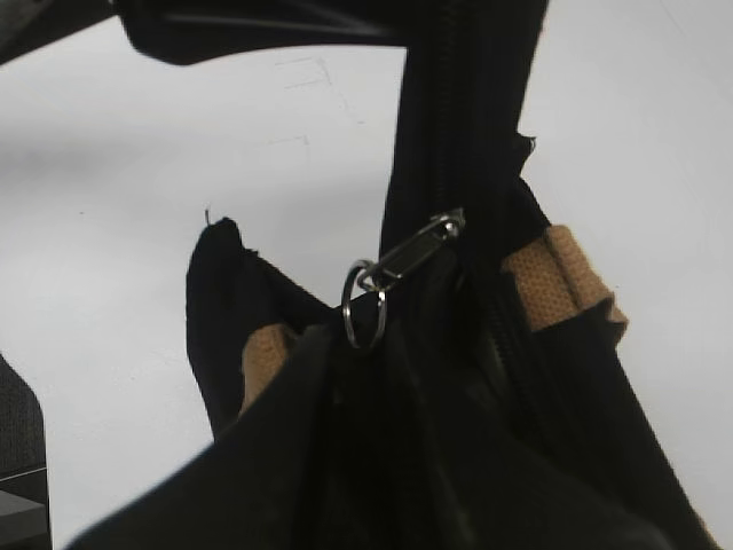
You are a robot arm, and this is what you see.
Input: Does the bag at x=464, y=415 lie on the left-hand or right-hand side of the gripper?
Output: Right
